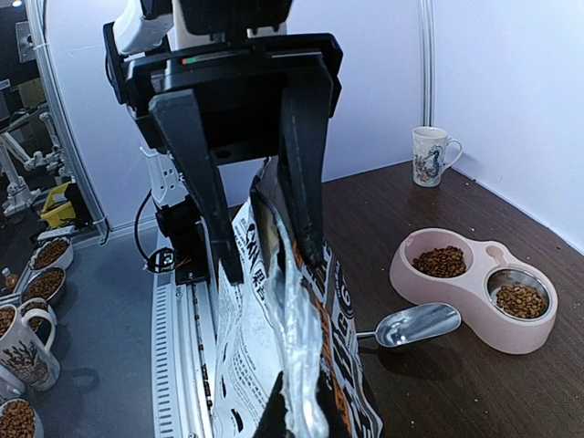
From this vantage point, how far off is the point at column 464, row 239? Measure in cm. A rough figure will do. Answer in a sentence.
Looking through the camera, the point at column 464, row 239 is about 49 centimeters away.
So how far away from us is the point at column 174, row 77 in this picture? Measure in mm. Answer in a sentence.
The point at column 174, row 77 is at a depth of 112 millimeters.
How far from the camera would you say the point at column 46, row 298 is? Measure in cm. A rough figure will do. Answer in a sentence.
The distance from the camera to the point at column 46, row 298 is 48 centimeters.
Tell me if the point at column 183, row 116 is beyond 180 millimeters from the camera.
no
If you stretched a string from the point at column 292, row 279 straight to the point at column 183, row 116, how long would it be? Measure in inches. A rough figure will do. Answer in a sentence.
The straight-line distance between the point at column 292, row 279 and the point at column 183, row 116 is 3 inches.
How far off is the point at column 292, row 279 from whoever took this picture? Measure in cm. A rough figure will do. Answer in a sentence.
Measured from the camera, the point at column 292, row 279 is 10 centimeters away.
